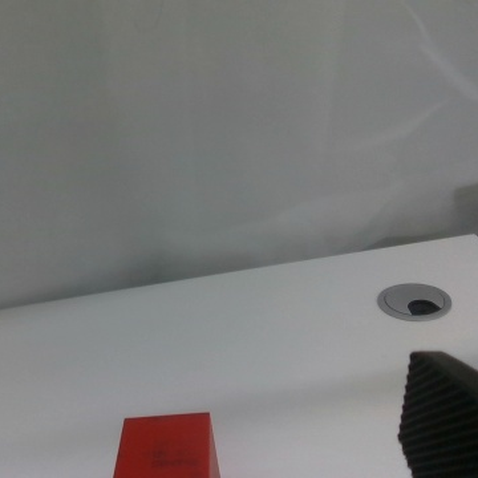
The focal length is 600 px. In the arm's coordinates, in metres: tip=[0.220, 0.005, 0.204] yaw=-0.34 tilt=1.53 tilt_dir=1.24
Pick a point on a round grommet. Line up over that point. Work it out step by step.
Round grommet: pixel (413, 302)
Going straight down, the gripper lands: below the image
Offset right in the image ≈ 0.179 m
Offset up in the image ≈ 0.353 m
Image right, in the arm's axes = (cos(yaw), sin(yaw)) = (cos(-0.34), sin(-0.34)) = (0.943, -0.333)
Image up, in the arm's axes = (-sin(yaw), cos(yaw)) = (0.333, 0.943)
Move = offset right · image right + offset up · image up = 0.179 · (0.943, -0.333) + 0.353 · (0.333, 0.943) = (0.286, 0.273) m
New position = tip + move = (0.220, 0.005) + (0.286, 0.273) = (0.506, 0.278) m
Length of the move = √(0.286² + 0.273²) = 0.395 m
Lined up before moving (within 0.02 m)? 0.395 ≥ 0.02, so no
